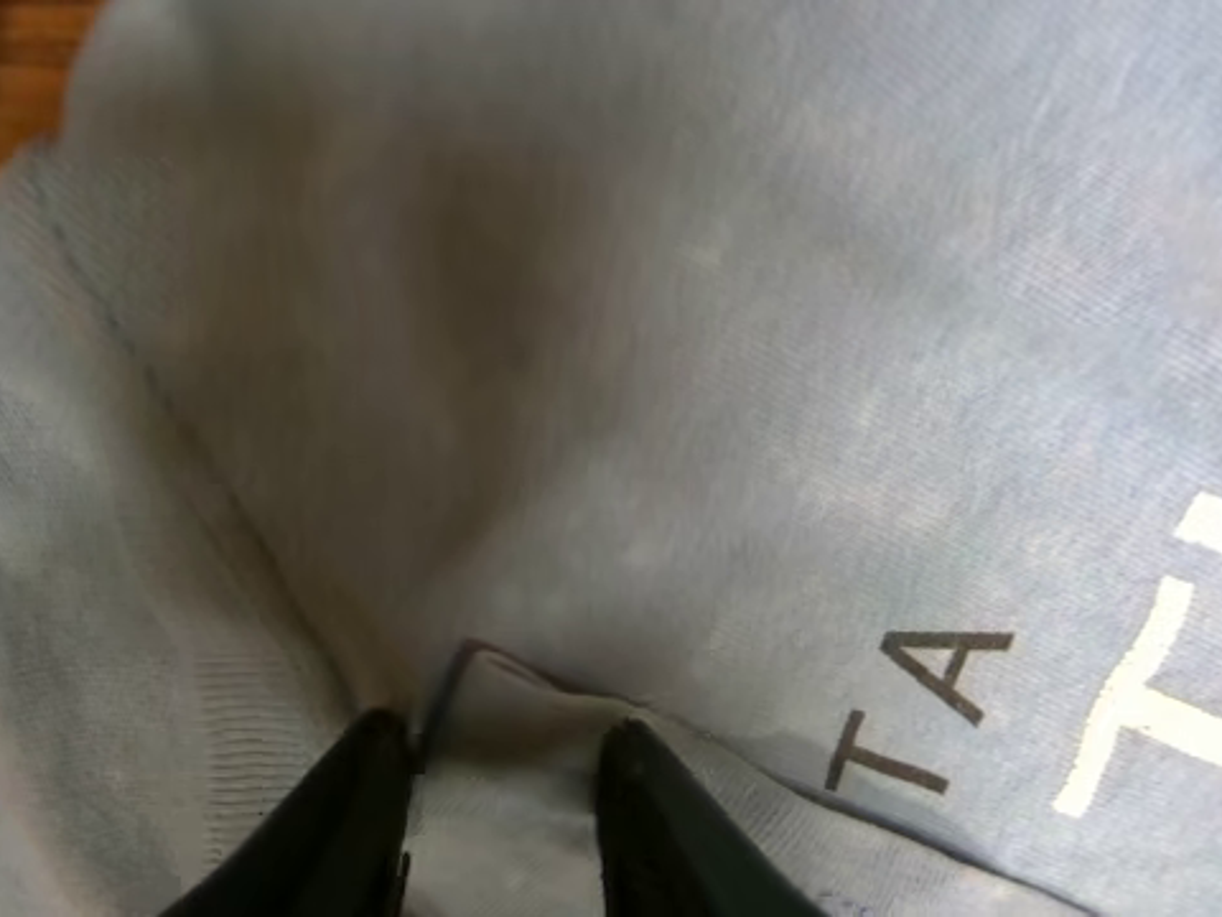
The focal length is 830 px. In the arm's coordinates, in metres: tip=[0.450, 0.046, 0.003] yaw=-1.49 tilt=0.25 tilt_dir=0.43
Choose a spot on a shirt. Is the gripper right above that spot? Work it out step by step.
Shirt: at (714, 332)
Going straight down, the gripper lands at: (506, 726)
Error right in the image ≈ 0.022 m
Error up in the image ≈ 0.048 m
Image right, in the arm's axes = (cos(yaw), sin(yaw)) = (cos(-1.49), sin(-1.49)) = (0.081, -0.997)
Image up, in the arm's axes = (-sin(yaw), cos(yaw)) = (0.997, 0.081)
Move = error right × image right + error up × image up = 0.022 × (0.081, -0.997) + 0.048 × (0.997, 0.081) = (0.050, -0.018) m
Target = tip + move = (0.450, 0.046) + (0.050, -0.018) = (0.500, 0.028) m
Distance to move = √(0.050² + (-0.018)²) = 0.053 m
Lined up (within 0.02 m)? 0.053 ≥ 0.02, so no
